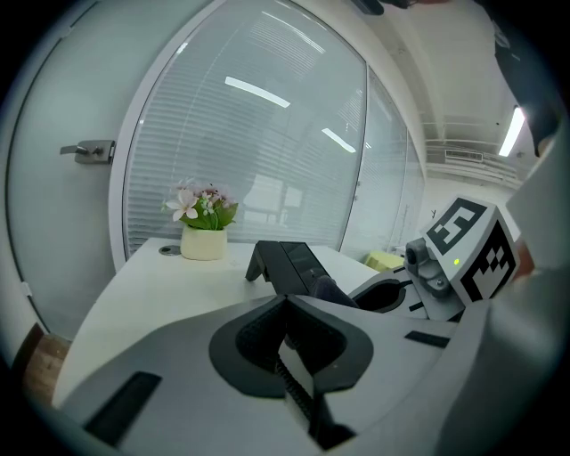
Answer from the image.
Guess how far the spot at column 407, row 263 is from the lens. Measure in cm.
About 11.9 centimetres
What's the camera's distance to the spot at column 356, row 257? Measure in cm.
About 100.8 centimetres
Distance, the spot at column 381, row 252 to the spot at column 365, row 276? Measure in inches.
About 40.0 inches
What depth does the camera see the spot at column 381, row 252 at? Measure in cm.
About 119.0 centimetres
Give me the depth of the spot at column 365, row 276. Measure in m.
About 0.443 metres
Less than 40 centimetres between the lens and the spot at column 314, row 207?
No
